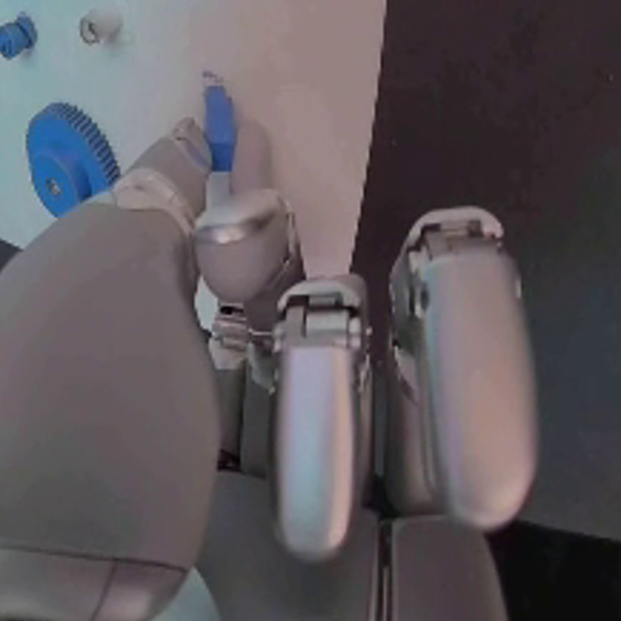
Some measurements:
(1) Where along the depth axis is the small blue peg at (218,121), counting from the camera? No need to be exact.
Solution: Approximately 5 in.
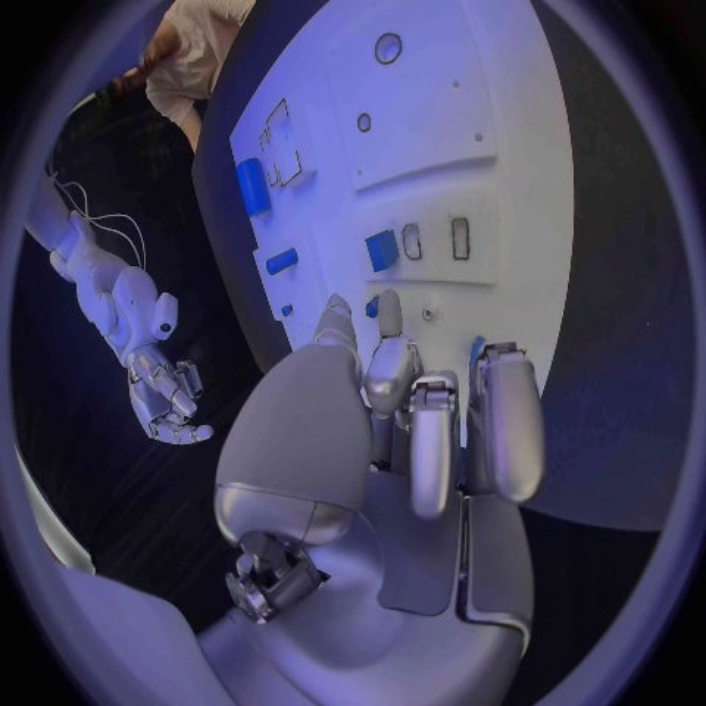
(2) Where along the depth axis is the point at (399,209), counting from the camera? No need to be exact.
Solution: Approximately 5 in.
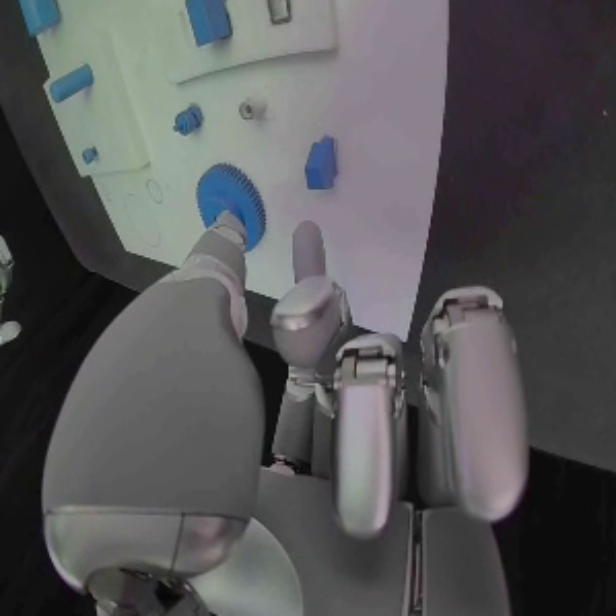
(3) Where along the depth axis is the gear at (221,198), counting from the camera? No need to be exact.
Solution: Approximately 8 in.
